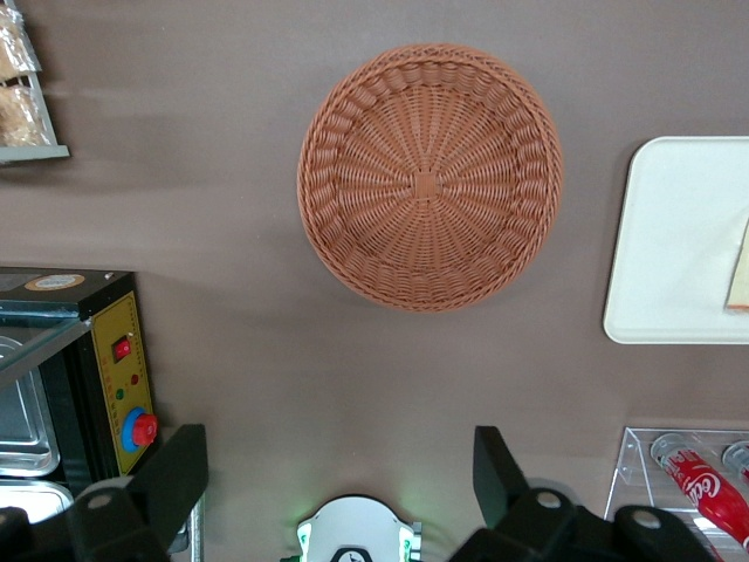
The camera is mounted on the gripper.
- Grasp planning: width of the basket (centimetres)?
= 28.8
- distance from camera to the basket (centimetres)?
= 54.0
